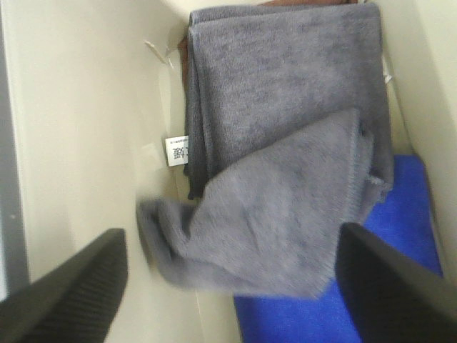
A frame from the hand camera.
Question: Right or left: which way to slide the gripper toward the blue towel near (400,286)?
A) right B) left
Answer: A)

